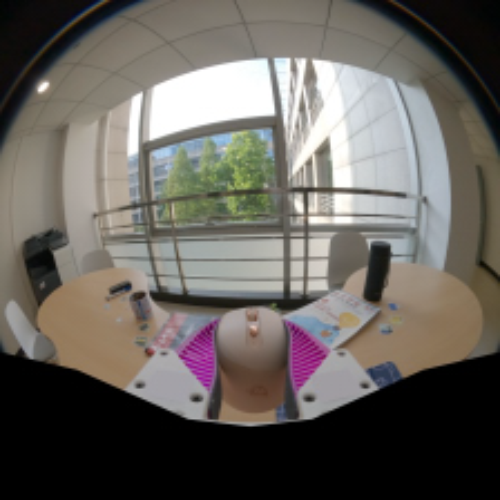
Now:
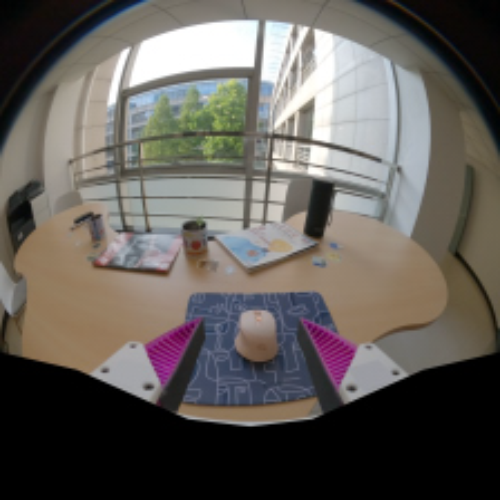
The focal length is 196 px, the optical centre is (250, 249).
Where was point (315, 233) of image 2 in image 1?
[375, 297]
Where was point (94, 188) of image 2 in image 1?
[124, 246]
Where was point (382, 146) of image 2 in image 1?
[405, 178]
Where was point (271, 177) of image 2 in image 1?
[308, 233]
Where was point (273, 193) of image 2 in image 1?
[312, 249]
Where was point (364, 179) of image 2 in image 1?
[394, 219]
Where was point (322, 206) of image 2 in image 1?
[381, 271]
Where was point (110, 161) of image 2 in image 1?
[138, 219]
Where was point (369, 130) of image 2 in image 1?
[390, 165]
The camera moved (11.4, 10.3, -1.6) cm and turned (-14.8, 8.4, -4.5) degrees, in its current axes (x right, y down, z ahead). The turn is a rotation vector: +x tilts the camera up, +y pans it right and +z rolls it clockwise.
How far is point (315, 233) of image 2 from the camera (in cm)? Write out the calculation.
Same point in image 1: (375, 297)
Lens distortion: too large to triangulate
Depth by eye ≈ 69.5 cm
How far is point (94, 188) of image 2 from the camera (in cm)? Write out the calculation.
Same point in image 1: (124, 246)
Lens distortion: too large to triangulate
Depth by eye ≈ 186.9 cm
